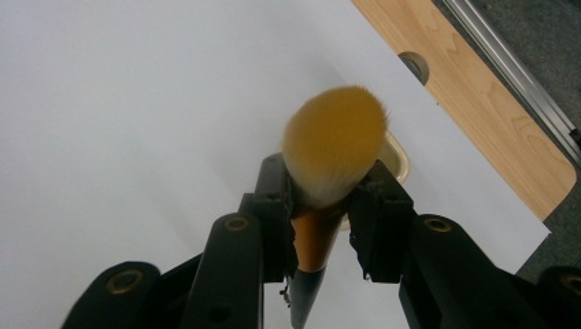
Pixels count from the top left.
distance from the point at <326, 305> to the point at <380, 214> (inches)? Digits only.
10.8

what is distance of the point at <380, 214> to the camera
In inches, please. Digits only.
3.0

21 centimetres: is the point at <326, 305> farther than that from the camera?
Yes.

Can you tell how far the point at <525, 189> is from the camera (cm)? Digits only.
37.2

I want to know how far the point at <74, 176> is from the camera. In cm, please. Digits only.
29.5

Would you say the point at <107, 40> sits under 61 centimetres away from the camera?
Yes.

